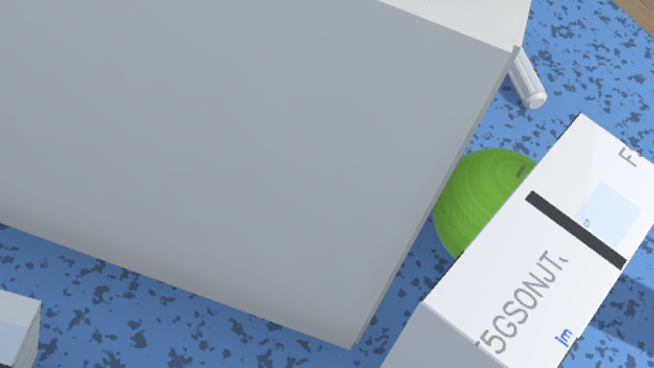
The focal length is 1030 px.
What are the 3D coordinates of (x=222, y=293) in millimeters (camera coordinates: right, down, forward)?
(-61, 64, 617)

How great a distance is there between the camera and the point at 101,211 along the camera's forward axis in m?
0.59

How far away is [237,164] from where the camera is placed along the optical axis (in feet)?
1.72

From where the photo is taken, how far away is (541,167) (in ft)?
1.54

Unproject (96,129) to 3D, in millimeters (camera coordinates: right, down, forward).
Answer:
(-116, -28, 534)

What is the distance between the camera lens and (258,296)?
60.9 cm

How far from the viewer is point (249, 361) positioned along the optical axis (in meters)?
0.61

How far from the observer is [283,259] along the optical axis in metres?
0.57

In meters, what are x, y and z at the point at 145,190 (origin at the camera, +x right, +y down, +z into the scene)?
(-0.097, 0.003, 0.562)

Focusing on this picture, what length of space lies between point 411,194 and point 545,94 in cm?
30.9

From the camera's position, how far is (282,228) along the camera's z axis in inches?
21.84

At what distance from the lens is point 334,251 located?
0.56 m

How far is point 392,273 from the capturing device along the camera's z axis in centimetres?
56.9
